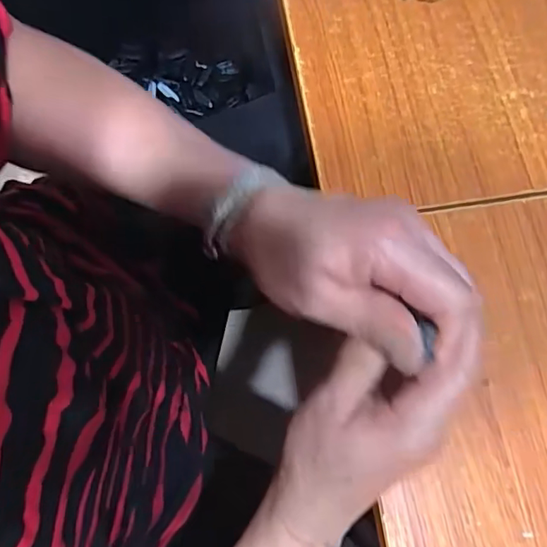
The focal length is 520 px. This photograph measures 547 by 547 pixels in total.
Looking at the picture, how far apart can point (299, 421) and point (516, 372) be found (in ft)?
0.547

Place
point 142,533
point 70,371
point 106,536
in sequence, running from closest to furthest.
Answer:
point 70,371 → point 106,536 → point 142,533

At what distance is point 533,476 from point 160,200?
286 mm

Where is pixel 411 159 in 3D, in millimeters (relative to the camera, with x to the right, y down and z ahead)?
(106, -88, 382)

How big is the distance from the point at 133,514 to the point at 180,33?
2.713 feet

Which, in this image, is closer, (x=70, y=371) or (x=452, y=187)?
(x=70, y=371)

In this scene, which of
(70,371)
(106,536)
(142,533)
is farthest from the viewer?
(142,533)

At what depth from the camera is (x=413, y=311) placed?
0.231 metres

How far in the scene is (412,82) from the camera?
0.399 m

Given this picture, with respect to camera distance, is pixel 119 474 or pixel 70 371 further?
pixel 119 474

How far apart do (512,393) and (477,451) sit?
0.146ft

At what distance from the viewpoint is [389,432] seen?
253mm

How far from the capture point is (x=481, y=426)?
0.338m

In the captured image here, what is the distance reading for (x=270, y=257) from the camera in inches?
9.82

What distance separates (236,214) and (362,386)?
4.18 inches

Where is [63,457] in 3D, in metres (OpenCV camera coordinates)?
(-0.097, 0.083, 0.259)

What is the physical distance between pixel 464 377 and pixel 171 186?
0.182 m

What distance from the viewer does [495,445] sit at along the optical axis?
336 millimetres

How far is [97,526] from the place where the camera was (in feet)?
1.006

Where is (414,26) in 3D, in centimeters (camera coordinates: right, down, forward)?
(11.9, -20.9, 41.2)

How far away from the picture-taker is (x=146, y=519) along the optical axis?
14.60 inches

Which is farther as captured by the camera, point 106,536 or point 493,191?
point 493,191

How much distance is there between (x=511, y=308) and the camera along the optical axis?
35.7cm
